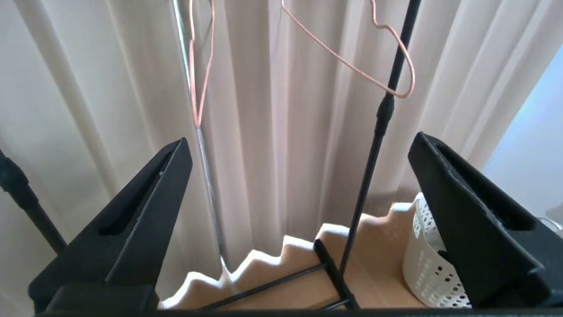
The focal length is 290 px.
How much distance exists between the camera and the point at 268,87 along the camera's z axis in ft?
2.44

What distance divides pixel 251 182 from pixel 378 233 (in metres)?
0.77

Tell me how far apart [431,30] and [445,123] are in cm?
46.3

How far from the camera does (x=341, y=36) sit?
0.75m

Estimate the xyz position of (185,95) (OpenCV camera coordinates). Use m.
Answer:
(-0.221, -0.145, 0.675)

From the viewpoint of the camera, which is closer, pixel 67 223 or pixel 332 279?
pixel 67 223

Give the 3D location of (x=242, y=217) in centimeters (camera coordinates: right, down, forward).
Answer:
(-14.3, 22.0, 108.5)

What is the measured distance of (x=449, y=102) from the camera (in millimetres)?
1109

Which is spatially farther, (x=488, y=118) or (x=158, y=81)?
(x=488, y=118)

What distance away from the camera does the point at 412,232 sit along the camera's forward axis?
108.4cm

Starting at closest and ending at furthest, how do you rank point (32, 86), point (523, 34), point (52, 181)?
point (32, 86)
point (52, 181)
point (523, 34)

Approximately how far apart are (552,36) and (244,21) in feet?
3.88

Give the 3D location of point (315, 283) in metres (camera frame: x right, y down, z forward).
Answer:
(0.143, 0.523, 1.223)

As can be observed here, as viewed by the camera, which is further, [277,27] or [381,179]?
[381,179]

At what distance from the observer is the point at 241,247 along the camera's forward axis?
1190mm

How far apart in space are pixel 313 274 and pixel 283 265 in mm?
137

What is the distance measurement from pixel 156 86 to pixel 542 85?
4.888 ft

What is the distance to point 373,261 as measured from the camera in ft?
4.29

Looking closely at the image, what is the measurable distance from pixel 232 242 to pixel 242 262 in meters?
0.21

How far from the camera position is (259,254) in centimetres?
129.5

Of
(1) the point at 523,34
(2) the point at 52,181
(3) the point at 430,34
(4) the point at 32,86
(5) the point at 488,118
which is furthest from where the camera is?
(5) the point at 488,118

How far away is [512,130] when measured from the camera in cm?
137.0

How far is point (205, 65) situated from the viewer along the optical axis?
65.0 centimetres
